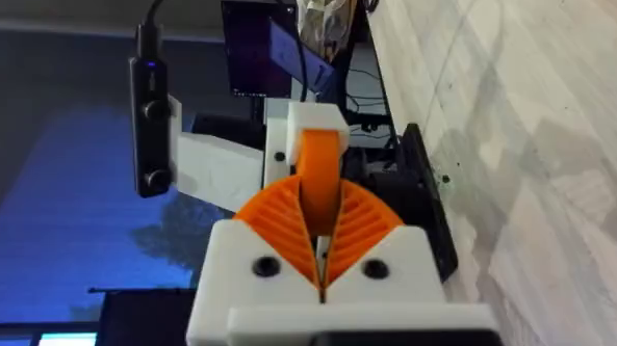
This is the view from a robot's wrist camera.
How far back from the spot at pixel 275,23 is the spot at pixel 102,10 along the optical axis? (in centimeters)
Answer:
About 205 cm.
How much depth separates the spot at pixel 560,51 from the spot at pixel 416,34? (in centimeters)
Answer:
About 25 cm.
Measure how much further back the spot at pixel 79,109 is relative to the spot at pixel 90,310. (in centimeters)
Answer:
About 69 cm.
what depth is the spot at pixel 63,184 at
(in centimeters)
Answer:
About 236 cm.
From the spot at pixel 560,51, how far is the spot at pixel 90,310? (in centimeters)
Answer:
About 231 cm.
